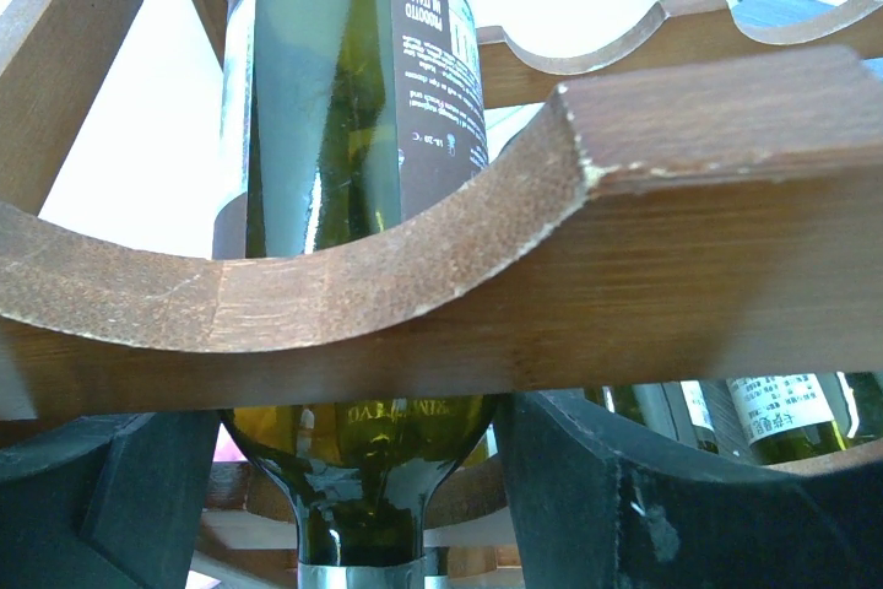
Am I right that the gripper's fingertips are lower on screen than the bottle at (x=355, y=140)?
Yes.
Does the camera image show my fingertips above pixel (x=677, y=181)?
No.
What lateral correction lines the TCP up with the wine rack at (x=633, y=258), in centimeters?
Approximately 2.9 centimeters right.
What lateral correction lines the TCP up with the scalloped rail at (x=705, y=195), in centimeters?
Approximately 3.3 centimeters right.
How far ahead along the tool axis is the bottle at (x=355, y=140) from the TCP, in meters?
The bottle at (x=355, y=140) is 0.010 meters ahead.
